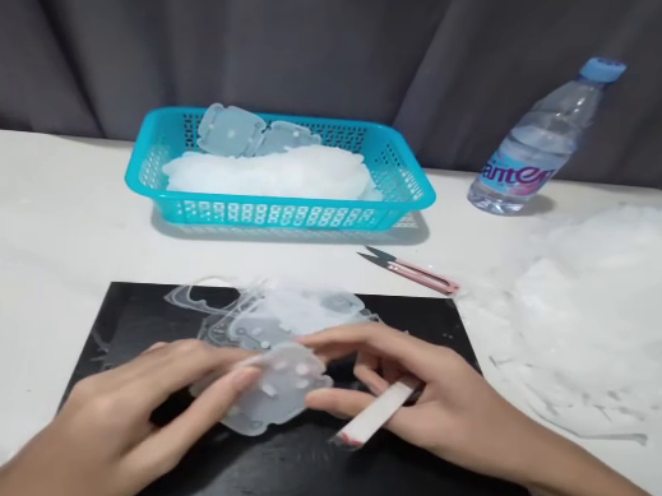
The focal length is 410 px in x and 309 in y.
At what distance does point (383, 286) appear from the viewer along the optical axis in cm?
36.7

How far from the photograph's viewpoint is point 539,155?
0.464 metres

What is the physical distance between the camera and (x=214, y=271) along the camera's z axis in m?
0.345

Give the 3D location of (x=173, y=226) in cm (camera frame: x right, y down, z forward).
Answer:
(-15.2, -2.7, 38.7)

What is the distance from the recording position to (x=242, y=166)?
0.439m

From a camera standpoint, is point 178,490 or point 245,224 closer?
point 178,490

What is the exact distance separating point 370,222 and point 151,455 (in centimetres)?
32.6

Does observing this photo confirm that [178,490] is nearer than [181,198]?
Yes

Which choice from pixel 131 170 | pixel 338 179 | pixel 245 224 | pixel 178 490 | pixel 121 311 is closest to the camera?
pixel 178 490

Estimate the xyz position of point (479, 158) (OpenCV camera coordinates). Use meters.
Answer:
(0.193, -0.153, 0.578)

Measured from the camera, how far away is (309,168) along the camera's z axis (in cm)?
43.8

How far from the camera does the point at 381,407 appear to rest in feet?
0.680

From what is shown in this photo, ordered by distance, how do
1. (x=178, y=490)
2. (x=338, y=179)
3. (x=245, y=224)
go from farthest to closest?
(x=338, y=179), (x=245, y=224), (x=178, y=490)

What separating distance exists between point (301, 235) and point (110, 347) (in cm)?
22.3

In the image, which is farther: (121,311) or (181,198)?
(181,198)

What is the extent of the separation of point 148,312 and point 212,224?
0.135m

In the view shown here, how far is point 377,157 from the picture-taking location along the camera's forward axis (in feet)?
1.686

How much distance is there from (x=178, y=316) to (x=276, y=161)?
243 mm

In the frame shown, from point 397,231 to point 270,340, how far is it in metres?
0.225

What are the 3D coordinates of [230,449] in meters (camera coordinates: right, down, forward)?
(-0.061, 0.163, 0.227)

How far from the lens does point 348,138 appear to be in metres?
0.522

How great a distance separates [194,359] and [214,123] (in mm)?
391

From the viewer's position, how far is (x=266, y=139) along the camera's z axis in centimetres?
49.6
